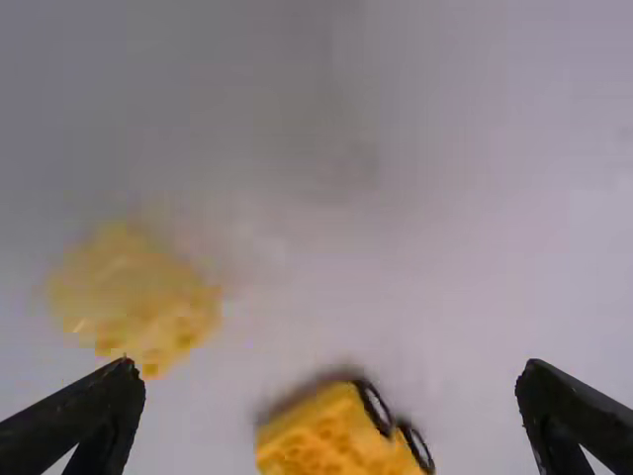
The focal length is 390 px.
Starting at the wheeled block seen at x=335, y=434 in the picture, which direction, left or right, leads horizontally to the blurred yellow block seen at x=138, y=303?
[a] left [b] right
a
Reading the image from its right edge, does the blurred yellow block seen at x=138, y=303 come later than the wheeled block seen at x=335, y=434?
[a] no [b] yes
b
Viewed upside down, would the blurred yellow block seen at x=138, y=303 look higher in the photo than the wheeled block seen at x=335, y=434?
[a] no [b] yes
a
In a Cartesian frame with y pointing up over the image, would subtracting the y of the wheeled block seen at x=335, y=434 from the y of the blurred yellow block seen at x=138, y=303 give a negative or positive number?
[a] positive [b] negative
a
